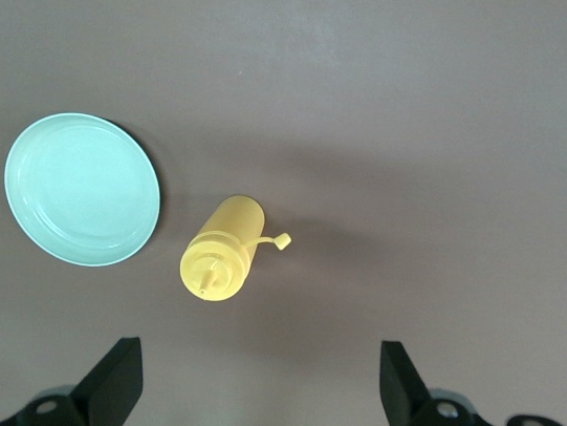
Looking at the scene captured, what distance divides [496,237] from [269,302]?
314mm

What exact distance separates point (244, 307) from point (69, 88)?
14.33 inches

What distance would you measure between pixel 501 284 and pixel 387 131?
26.3cm

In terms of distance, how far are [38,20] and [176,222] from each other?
292mm

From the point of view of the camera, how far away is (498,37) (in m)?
0.450

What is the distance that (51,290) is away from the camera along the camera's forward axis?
1.924ft

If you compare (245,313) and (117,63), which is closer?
(117,63)

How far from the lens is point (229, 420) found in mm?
638

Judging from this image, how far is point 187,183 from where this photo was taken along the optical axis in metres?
0.526

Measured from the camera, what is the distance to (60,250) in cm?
54.7

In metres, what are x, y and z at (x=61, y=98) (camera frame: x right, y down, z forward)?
(-0.277, -0.143, 0.503)

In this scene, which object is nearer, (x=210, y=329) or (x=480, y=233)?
(x=480, y=233)

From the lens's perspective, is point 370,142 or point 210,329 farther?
point 210,329

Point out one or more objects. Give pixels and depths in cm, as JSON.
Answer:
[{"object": "mint green plate", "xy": [83, 189], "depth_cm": 53.3}, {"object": "yellow squeeze bottle", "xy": [221, 250], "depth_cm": 37.4}]

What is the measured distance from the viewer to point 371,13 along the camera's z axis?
0.451 meters

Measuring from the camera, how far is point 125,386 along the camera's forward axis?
0.139m

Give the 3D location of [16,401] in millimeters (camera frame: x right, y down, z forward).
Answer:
(-420, 296, 650)

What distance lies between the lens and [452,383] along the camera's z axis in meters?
0.593
